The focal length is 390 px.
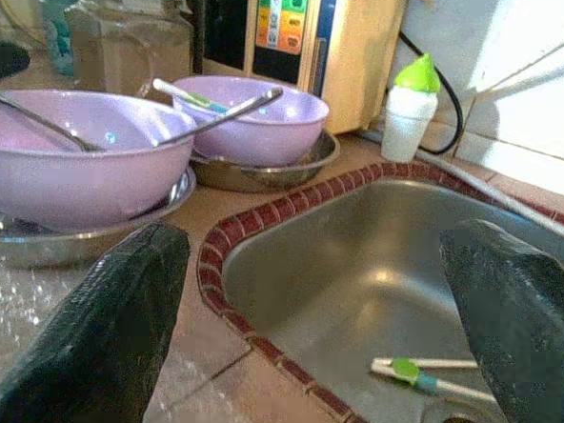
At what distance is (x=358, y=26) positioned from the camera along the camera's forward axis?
38.2cm

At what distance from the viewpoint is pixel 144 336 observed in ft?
0.235

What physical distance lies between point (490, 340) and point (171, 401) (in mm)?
121

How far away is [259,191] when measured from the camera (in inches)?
12.51

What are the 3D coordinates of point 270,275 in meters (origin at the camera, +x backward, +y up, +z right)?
(-0.318, -0.053, -0.010)

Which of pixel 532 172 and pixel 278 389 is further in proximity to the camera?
pixel 532 172

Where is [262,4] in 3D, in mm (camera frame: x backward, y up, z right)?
(-414, 225, -21)

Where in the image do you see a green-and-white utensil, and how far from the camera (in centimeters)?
(404, 368), 36.4 centimeters

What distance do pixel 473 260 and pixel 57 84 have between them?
24.34 inches

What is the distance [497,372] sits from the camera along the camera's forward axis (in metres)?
0.076

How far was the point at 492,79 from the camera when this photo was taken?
1.414 feet

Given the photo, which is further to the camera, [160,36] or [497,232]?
[160,36]

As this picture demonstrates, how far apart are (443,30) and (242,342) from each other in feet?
1.447

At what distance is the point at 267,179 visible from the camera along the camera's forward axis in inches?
12.10

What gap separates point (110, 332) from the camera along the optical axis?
0.061 meters

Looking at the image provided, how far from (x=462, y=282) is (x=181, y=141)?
0.181 metres

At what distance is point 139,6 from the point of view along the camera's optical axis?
387mm

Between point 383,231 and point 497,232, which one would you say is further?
point 383,231
